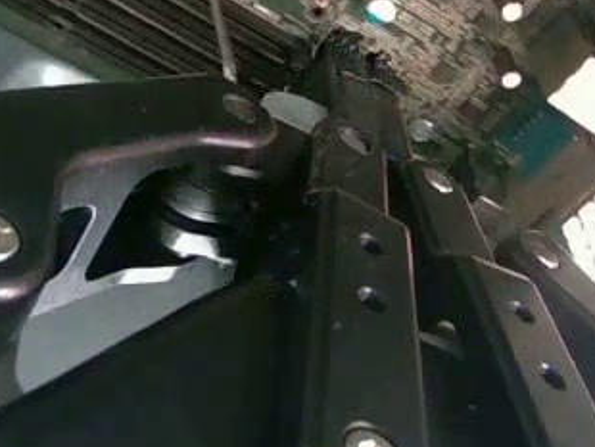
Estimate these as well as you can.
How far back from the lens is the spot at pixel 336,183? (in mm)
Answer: about 105 millimetres
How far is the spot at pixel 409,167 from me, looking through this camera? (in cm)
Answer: about 12.5 centimetres
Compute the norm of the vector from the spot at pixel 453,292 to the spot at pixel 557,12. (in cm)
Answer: about 14.2 centimetres
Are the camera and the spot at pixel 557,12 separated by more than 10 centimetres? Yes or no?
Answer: yes
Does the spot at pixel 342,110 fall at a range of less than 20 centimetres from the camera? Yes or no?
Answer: yes
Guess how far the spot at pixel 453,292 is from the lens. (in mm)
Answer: about 98 millimetres
